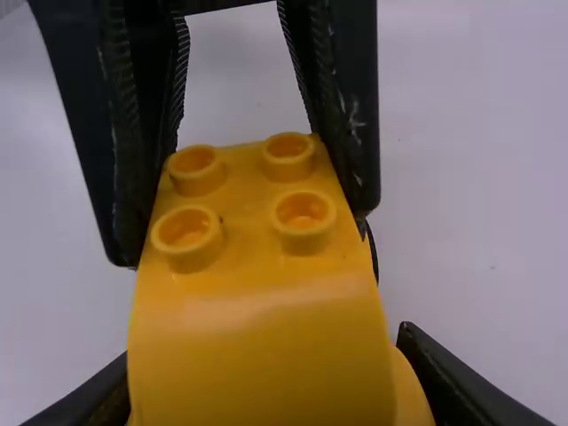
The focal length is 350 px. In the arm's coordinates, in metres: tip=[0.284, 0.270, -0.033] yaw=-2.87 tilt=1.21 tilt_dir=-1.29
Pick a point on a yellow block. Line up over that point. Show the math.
Yellow block: at (256, 338)
Going straight down, the gripper lands at: (287, 344)
Error right in the image ≈ -0.002 m
Error up in the image ≈ -0.019 m
Image right, in the arm's axes = (cos(yaw), sin(yaw)) = (cos(-2.87), sin(-2.87)) = (-0.963, -0.268)
Image up, in the arm's axes = (-sin(yaw), cos(yaw)) = (0.268, -0.963)
Move = error right * image right + error up * image up = -0.002 * (-0.963, -0.268) + (-0.019) * (0.268, -0.963) = (-0.003, 0.019) m
New position = tip + move = (0.284, 0.270) + (-0.003, 0.019) = (0.281, 0.289) m
Distance to move = sqrt((-0.003)^2 + 0.019^2) = 0.019 m
Already lined up (within 0.02 m)? 0.019 < 0.02, so yes
